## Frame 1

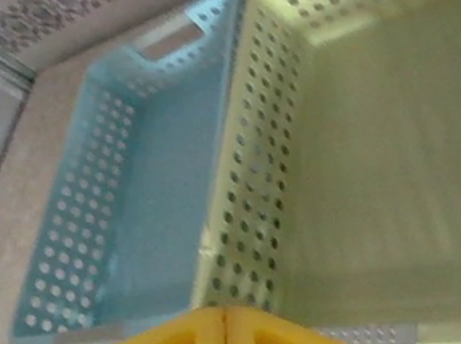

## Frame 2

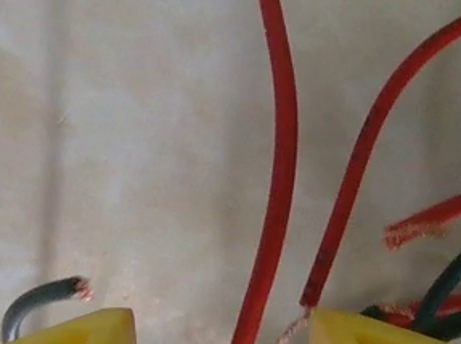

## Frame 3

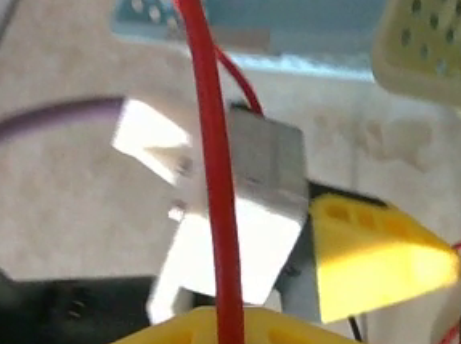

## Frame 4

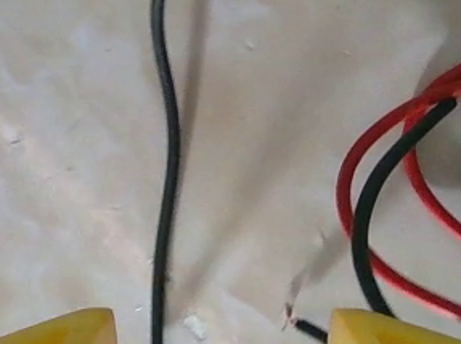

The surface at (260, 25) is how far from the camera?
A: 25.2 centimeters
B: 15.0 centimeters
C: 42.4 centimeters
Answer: B: 15.0 centimeters
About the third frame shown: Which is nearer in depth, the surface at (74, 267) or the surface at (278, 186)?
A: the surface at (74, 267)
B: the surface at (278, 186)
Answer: B: the surface at (278, 186)
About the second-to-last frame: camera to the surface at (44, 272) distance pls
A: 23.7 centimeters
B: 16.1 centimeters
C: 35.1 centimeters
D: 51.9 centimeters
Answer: D: 51.9 centimeters
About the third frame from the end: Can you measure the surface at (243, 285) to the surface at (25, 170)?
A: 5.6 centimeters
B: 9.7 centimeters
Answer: A: 5.6 centimeters
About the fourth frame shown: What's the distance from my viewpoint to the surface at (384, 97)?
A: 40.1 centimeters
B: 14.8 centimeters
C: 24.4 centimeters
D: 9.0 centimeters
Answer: B: 14.8 centimeters
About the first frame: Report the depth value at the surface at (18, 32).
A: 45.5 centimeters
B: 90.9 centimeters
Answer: B: 90.9 centimeters
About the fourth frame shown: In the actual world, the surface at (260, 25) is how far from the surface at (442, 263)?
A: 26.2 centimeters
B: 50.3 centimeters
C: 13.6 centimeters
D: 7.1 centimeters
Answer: D: 7.1 centimeters
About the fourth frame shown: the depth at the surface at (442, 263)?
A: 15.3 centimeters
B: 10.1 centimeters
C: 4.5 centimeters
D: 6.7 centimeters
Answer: A: 15.3 centimeters
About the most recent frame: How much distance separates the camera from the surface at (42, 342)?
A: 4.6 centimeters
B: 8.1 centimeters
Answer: B: 8.1 centimeters
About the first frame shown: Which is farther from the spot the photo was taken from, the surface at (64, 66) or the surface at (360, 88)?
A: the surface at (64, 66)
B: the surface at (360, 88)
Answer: A: the surface at (64, 66)
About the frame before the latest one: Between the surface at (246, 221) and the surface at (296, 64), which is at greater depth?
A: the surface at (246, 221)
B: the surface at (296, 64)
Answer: B: the surface at (296, 64)
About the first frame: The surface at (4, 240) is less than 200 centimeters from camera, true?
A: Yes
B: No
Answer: A: Yes
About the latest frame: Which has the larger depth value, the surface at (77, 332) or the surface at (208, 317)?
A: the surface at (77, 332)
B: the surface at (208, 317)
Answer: B: the surface at (208, 317)
